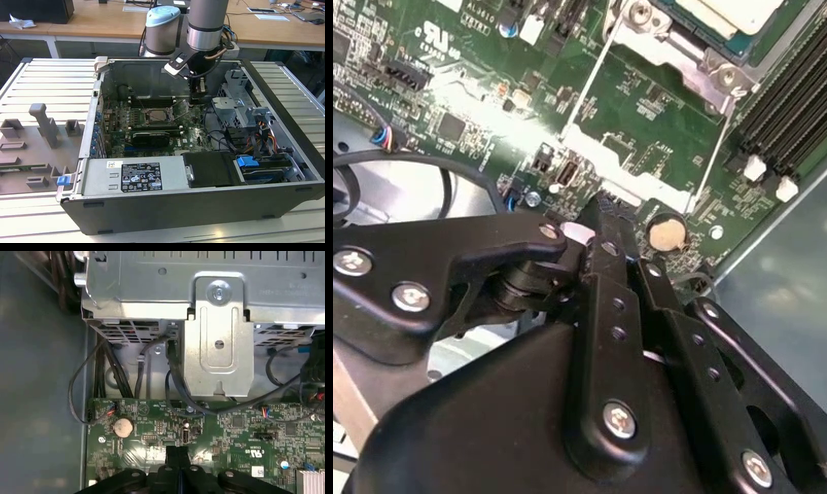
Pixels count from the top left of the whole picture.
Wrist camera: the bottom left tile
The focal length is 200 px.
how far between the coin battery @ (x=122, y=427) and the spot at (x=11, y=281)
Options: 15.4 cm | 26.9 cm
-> 15.4 cm
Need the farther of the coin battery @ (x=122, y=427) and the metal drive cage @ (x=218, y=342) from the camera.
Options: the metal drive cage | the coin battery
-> the coin battery
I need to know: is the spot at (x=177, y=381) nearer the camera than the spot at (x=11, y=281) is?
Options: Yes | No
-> No
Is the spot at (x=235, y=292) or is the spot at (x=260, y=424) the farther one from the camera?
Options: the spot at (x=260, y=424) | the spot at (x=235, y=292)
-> the spot at (x=260, y=424)
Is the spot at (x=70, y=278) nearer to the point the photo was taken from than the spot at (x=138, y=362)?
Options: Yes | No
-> Yes
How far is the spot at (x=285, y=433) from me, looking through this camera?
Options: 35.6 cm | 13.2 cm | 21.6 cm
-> 21.6 cm
